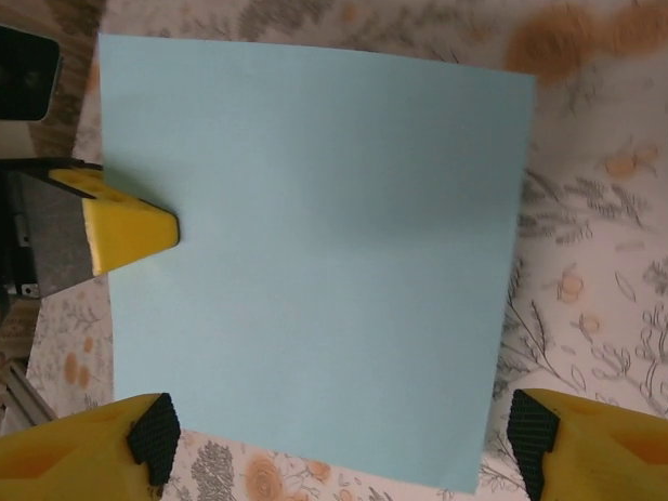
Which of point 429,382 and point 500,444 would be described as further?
point 500,444

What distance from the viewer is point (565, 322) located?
0.204m

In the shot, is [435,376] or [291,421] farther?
[291,421]

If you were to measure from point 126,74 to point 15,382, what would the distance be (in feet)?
2.168

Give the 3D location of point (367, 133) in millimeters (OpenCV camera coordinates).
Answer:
(14, -47, 170)

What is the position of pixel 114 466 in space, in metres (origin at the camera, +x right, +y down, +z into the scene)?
(-0.036, 0.035, 0.069)

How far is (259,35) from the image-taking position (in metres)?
0.379

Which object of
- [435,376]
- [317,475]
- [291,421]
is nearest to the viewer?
[435,376]

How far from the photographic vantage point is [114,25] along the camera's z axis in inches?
22.98

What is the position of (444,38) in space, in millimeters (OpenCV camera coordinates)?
(69, -133, 263)

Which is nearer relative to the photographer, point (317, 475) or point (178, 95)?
point (178, 95)

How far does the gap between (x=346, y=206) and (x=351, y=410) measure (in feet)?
0.309

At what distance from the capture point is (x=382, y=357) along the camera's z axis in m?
0.186

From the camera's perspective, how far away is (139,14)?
53.9 centimetres

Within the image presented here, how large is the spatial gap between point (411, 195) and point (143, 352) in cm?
16.1

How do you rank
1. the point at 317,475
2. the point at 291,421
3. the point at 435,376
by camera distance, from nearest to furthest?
the point at 435,376
the point at 291,421
the point at 317,475

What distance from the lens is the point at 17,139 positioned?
210 millimetres

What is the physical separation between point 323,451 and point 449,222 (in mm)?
125

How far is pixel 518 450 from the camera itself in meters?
0.090

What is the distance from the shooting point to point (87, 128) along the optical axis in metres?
0.597

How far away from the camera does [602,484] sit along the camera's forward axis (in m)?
0.063

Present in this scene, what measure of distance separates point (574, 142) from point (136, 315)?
0.792 ft
